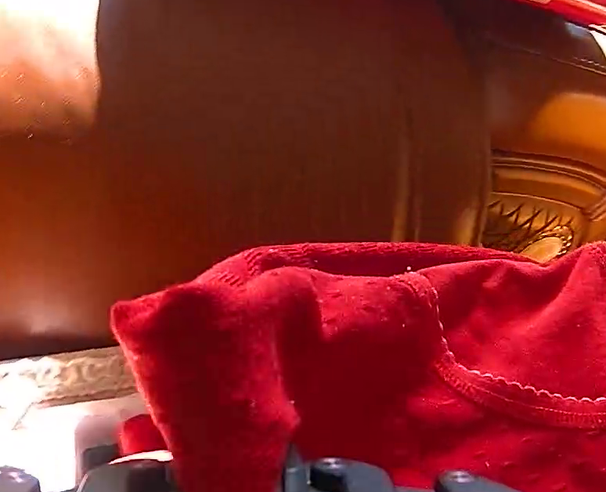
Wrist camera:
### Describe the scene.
A piece of soft fabric with a scalloped trim is bunched up in the foreground, just above the dark gripper parts at the bottom edge. Behind it is a shiny, brown leather-like surface that looks like a sofa, with a carved, ornate detail on the right. Bright light falls on the left side.

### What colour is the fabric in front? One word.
Red

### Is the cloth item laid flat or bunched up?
It is bunched up and hanging in loose folds.

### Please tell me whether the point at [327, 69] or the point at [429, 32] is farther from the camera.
The point at [429, 32]

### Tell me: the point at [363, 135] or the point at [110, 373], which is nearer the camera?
The point at [110, 373]

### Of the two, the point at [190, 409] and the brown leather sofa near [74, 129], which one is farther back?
The brown leather sofa near [74, 129]

